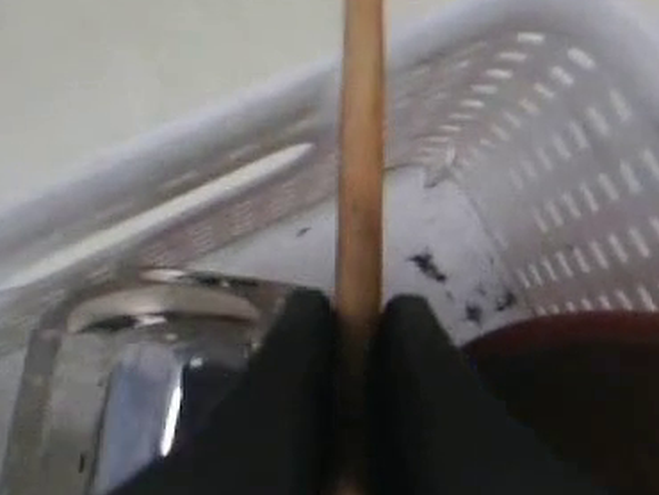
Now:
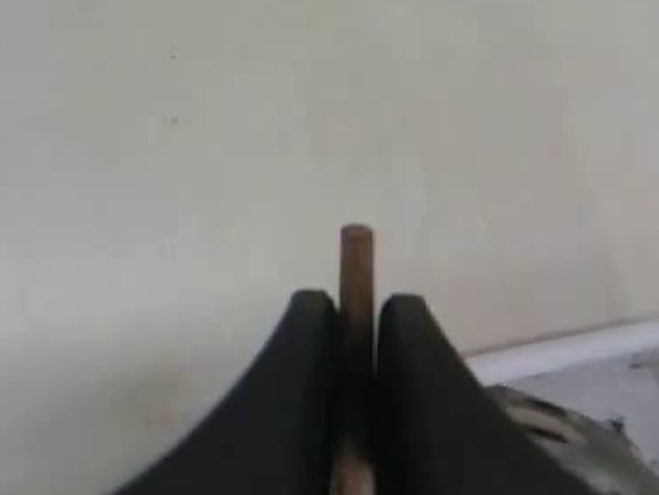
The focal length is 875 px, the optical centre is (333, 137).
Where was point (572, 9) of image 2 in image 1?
out of view
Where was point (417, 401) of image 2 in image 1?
on the gripper
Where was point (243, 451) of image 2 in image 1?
on the gripper
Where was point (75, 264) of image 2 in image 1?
out of view
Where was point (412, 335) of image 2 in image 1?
on the gripper
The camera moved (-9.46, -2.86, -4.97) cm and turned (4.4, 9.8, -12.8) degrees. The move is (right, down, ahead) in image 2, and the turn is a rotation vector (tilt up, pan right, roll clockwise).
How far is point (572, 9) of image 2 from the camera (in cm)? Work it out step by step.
In image 1: out of view, so can't triangulate
Depth ≈ 27.7 cm
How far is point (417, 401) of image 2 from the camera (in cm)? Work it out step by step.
In image 1: it moves with the camera, so can't triangulate
Depth ≈ 8.6 cm
